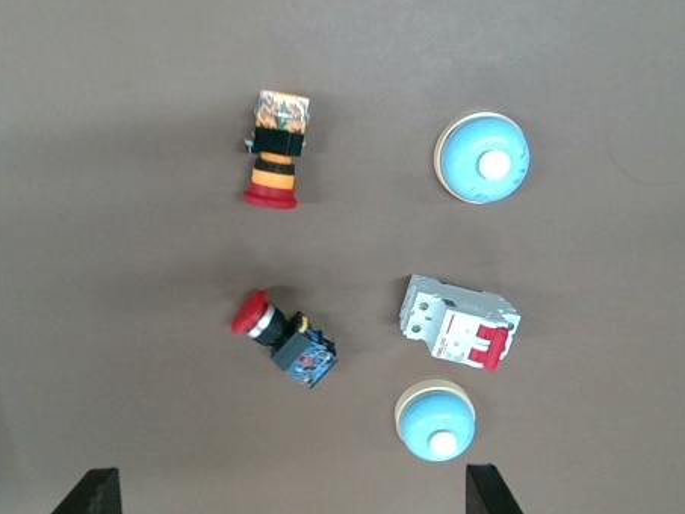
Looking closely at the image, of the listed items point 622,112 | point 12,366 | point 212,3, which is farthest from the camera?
point 12,366

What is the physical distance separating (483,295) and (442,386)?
0.083m

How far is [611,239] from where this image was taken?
0.444m

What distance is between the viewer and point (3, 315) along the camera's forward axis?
445mm

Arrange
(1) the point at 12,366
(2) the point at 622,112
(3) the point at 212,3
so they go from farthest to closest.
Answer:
1. (1) the point at 12,366
2. (2) the point at 622,112
3. (3) the point at 212,3

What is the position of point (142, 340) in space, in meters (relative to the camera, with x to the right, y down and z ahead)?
(-0.157, 0.066, 0.456)

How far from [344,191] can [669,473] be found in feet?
1.241

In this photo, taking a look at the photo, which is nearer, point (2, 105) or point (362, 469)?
point (2, 105)

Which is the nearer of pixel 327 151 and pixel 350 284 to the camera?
pixel 327 151

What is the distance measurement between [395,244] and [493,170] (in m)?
0.093

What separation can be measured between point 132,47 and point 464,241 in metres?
0.272

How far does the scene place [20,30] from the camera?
38.8 centimetres

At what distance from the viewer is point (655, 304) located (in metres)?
0.460

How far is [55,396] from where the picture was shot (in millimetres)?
468

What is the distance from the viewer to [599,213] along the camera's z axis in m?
0.437

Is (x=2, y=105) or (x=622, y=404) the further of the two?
(x=622, y=404)

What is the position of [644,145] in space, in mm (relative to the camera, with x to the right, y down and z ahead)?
(217, -80, 424)

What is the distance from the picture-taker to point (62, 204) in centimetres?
42.3

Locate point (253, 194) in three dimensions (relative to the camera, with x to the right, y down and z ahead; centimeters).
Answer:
(-6.1, -4.3, 40.0)

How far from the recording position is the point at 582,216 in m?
0.438

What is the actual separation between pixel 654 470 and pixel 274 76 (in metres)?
0.456

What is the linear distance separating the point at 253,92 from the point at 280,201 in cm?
7.8

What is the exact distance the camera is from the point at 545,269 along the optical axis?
0.449 metres
